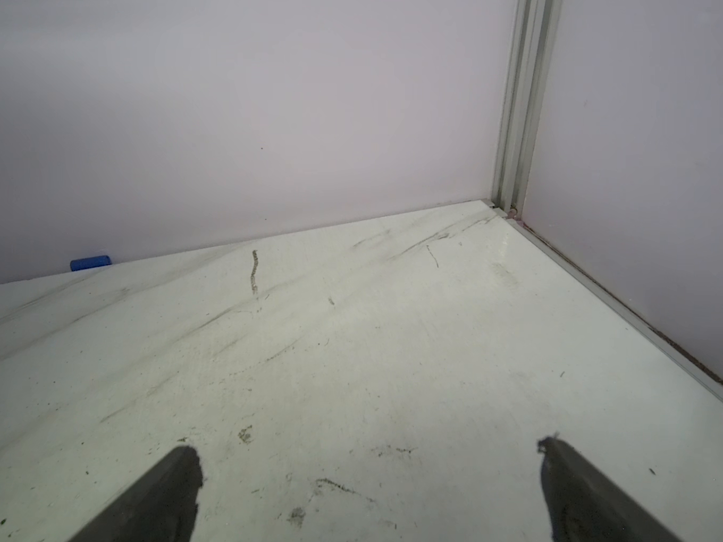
Q: Guess how far point (14, 499) is from the lens. Measure in inches.
A: 7.8 inches.
Q: Does point (287, 48) fall at a range of less than 7.3 inches from the camera?
A: No.
Q: Depth to point (1, 540), please. Measure in inches.
A: 7.2 inches.
Q: From the camera, how far is point (581, 37) in inches?
A: 13.3 inches.
Q: What is the distance between the camera and point (65, 462) in inches?
A: 8.3 inches.
Q: What's the depth of point (12, 513) in this frame in inches?
A: 7.6 inches.
Q: i need the depth for point (24, 514)
Measure in inches.
A: 7.5 inches.
